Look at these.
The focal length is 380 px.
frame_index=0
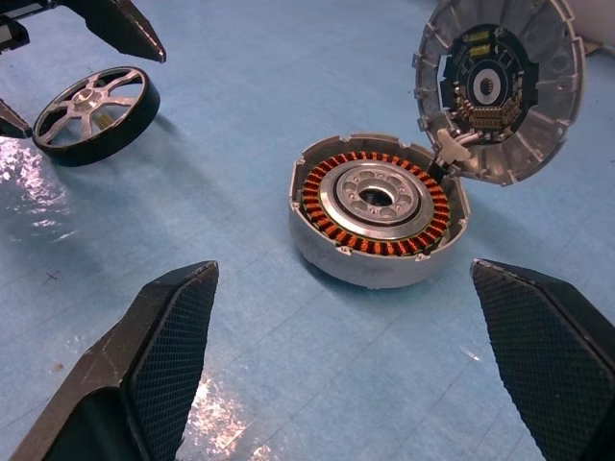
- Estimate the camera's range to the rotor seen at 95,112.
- 11.1 in.
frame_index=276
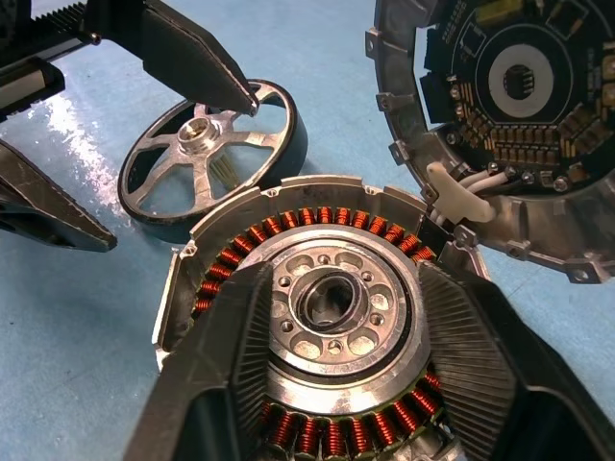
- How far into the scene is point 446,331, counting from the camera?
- 3.4 in.
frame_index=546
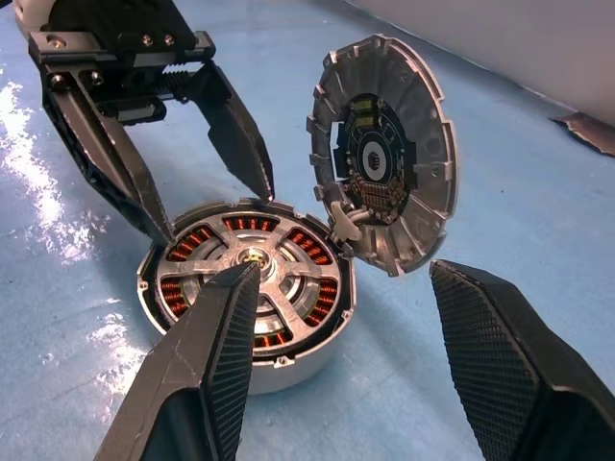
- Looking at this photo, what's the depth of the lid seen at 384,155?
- 5.6 in.
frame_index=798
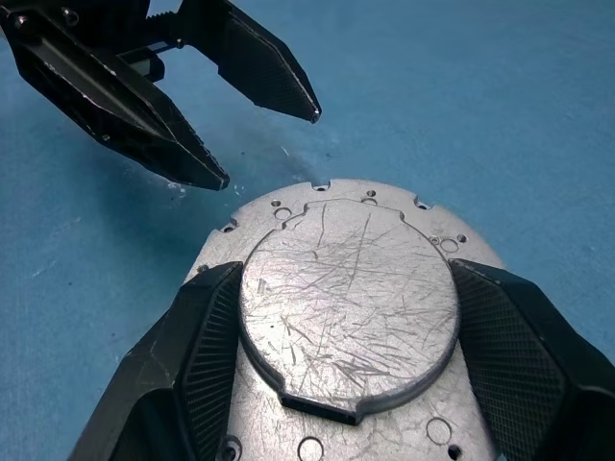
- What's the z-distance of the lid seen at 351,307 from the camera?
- 3.6 in.
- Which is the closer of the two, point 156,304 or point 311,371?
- Point 311,371.
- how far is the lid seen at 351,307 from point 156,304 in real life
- 3.4 in.
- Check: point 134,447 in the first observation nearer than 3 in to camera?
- Yes.
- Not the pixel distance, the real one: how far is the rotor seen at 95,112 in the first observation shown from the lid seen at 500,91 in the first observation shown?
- 10.6 in.
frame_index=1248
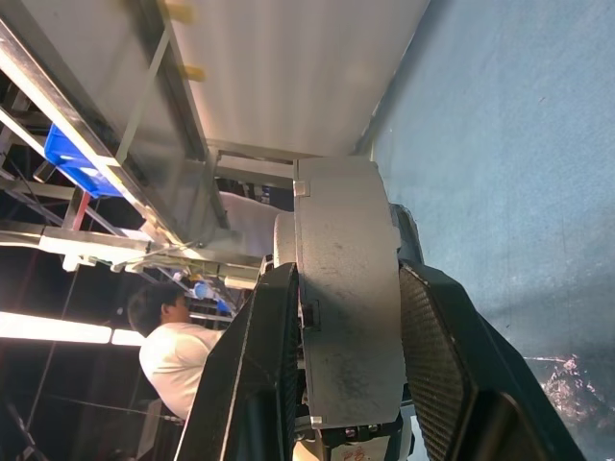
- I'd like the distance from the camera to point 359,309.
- 3.6 in.
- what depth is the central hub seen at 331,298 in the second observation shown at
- 4.1 in.
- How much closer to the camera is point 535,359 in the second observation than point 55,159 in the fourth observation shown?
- 5.4 in.
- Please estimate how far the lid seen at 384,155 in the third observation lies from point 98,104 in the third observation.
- 4.8 in.
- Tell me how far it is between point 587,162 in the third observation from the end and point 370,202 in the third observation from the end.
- 14.3 in.
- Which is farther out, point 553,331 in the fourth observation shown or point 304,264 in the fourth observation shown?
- Point 304,264 in the fourth observation shown.
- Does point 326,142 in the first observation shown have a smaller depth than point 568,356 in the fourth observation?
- No.
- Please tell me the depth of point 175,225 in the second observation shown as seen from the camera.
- 5.2 in.
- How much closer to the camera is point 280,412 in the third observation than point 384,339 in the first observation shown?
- 1.2 in.
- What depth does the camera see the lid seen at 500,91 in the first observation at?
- 6.9 in.
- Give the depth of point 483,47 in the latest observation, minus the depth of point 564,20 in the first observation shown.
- 9.9 in.
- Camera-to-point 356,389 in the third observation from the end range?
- 6.8 in.
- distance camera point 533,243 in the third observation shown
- 11.0 in.
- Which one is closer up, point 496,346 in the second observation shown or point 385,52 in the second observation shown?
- Point 496,346 in the second observation shown.
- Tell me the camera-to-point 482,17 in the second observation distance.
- 3.1 in.
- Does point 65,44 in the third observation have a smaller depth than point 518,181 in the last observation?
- Yes.
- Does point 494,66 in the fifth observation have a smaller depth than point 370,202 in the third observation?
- No.
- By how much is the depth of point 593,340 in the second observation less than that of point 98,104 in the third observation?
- 1.5 in.
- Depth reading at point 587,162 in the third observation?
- 15.5 in.
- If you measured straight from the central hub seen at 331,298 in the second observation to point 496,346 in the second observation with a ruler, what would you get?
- 1.8 in.
